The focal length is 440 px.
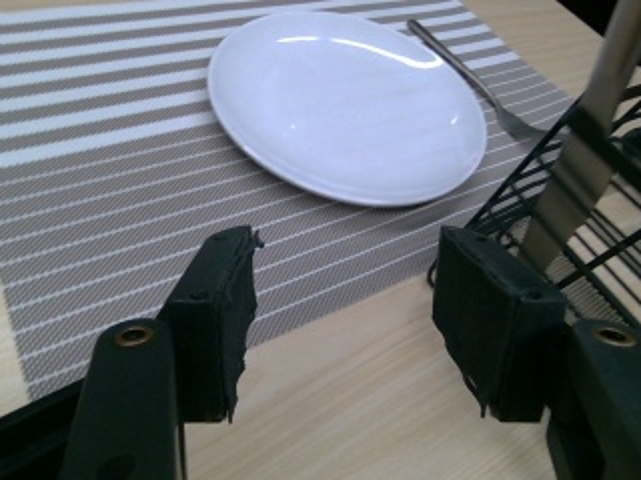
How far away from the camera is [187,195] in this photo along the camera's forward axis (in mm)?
253

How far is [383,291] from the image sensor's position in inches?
9.66

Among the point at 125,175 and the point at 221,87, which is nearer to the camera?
the point at 125,175

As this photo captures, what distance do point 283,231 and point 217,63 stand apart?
0.135m

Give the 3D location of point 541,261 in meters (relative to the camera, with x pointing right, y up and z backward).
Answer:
(0.100, -0.009, -0.198)

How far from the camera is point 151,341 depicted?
0.222 ft

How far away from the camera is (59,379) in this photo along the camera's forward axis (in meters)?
0.186

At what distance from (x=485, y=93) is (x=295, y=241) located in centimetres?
23.0

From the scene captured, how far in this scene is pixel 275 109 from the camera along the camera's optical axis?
30.2 cm

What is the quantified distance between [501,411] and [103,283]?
0.642ft

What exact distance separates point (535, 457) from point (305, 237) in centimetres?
16.2

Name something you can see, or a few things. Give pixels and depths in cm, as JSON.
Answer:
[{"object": "knife", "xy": [609, 91], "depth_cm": 13.5}]

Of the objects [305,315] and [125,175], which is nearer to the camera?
[305,315]

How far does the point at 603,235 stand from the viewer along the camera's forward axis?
310 mm

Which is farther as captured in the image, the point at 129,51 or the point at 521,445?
the point at 129,51

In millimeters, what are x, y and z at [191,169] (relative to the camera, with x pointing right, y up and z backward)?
(-79, 43, -264)

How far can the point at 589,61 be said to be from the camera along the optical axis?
44.7cm

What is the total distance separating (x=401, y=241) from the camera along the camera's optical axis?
0.267 metres
